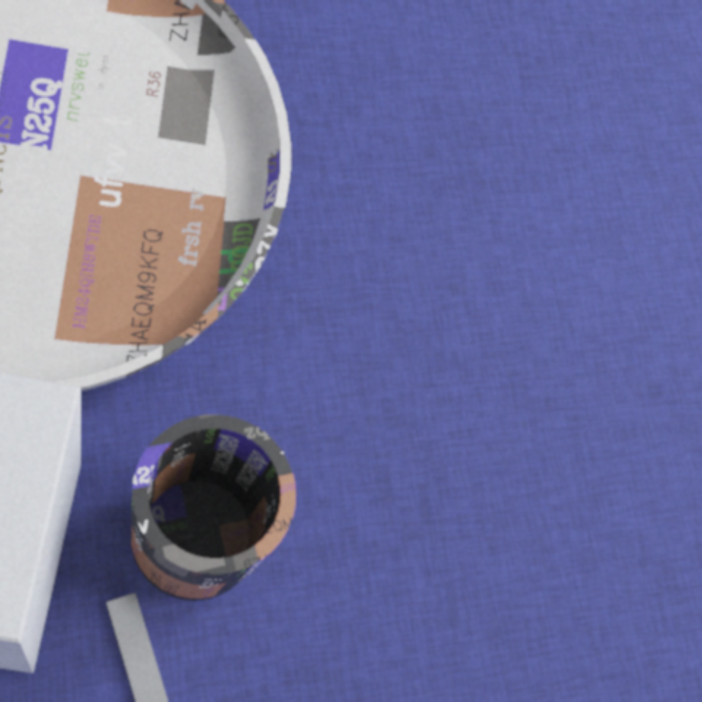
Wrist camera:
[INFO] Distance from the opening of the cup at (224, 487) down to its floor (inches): 2.2 in
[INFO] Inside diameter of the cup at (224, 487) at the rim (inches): 1.5 in
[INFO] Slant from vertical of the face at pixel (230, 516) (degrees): 90°
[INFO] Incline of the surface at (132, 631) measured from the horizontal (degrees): 0°
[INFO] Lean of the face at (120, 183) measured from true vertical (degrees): 90°
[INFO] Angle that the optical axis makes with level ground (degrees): 66°
